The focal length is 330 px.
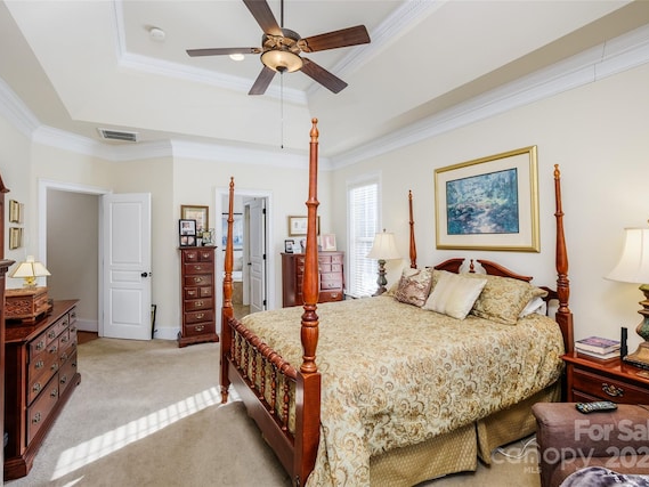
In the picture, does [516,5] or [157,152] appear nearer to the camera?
[516,5]

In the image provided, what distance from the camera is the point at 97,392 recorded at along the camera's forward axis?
3135 millimetres

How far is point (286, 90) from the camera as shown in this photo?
4.31 m

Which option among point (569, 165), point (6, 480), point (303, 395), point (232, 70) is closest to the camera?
point (303, 395)

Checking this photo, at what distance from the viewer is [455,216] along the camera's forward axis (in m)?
3.52

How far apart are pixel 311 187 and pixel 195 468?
75.8 inches

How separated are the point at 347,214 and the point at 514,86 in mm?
2961

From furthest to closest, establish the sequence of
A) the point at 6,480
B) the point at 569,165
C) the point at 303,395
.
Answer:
1. the point at 569,165
2. the point at 6,480
3. the point at 303,395

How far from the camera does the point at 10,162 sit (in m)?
3.43

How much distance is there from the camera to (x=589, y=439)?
148 cm

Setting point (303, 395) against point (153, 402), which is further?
point (153, 402)

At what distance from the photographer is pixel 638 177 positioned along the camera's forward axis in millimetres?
2238

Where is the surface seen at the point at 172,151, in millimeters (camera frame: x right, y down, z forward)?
(-2168, -1322, 4766)

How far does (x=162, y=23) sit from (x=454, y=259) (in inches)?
143

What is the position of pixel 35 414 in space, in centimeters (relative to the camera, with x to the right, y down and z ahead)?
(-196, 116, 228)

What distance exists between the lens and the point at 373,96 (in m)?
3.66

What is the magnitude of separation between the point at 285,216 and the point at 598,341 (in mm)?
4313

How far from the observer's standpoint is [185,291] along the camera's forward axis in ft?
14.9

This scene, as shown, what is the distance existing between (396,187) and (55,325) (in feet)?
12.4

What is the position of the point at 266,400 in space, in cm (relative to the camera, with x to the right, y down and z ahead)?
(-37, 100, 211)

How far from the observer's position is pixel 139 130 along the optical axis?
13.7 feet

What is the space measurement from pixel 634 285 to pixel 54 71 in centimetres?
499

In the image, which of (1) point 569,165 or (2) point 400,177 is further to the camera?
(2) point 400,177
